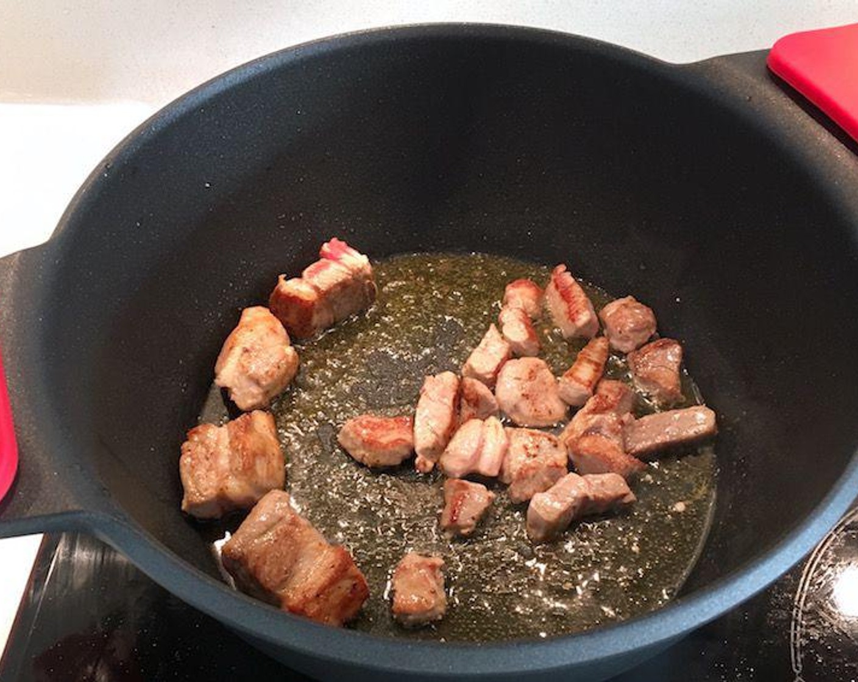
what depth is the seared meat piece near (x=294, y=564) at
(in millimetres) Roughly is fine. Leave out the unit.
497
